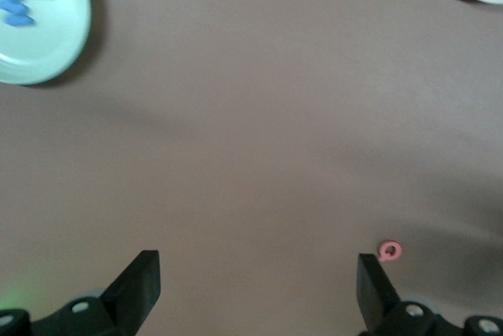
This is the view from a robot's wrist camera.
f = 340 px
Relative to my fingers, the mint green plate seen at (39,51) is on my left.
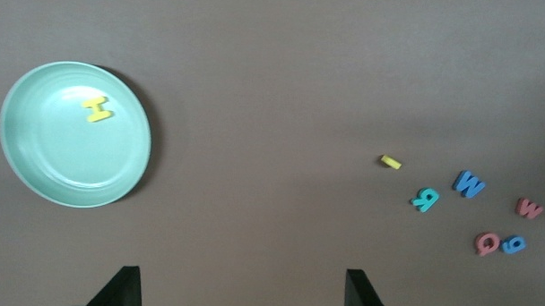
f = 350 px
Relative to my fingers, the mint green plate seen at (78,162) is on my left.
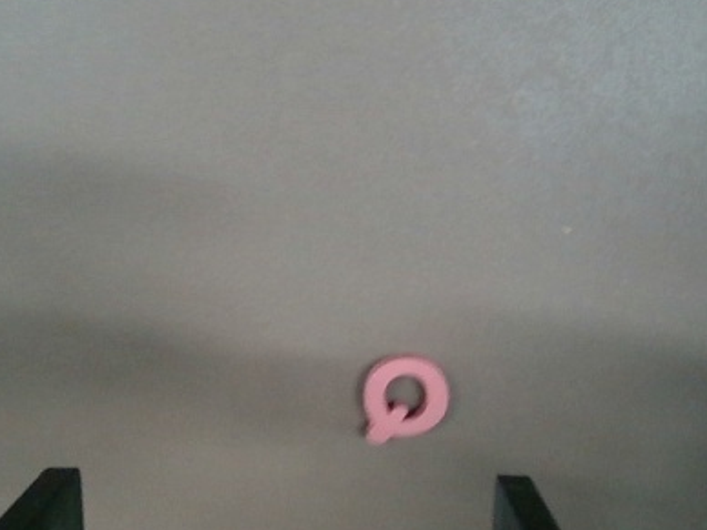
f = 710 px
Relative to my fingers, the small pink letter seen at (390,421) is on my right.
